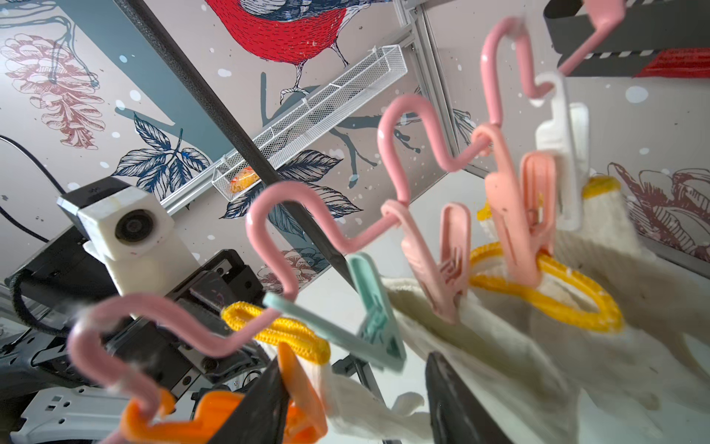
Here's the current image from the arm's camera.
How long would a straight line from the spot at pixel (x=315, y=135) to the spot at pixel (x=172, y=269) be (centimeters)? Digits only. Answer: 39.8
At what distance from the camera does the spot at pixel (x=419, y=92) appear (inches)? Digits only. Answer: 26.4
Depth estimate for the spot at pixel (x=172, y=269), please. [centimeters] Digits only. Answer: 18.3
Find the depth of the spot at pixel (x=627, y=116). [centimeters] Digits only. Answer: 36.7
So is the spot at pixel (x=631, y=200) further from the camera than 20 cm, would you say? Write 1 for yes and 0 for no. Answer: 1
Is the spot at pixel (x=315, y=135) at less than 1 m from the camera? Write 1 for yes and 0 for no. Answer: 1
